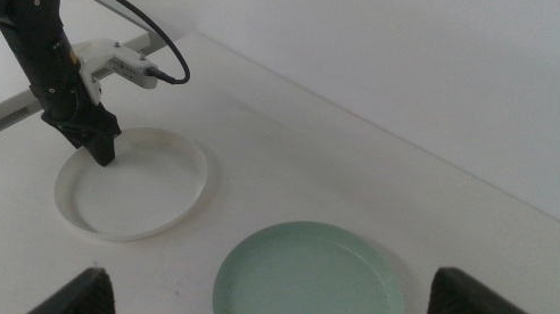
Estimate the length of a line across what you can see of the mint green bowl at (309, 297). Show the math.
Real size ≈ 18.8 cm
Edges: (213, 298), (402, 298)
Apparent size = 402 - 213 = 189 px
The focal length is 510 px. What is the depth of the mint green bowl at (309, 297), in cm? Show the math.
Distance = focal length * real size / apparent size = 510 * 18.8 / 189 = 50.7 cm
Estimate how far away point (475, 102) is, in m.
0.588
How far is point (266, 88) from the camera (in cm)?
80.0
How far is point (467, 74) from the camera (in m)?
0.576
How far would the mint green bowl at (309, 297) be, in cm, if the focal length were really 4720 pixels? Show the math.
Distance = focal length * real size / apparent size = 4720 * 18.8 / 189 = 469.5 cm
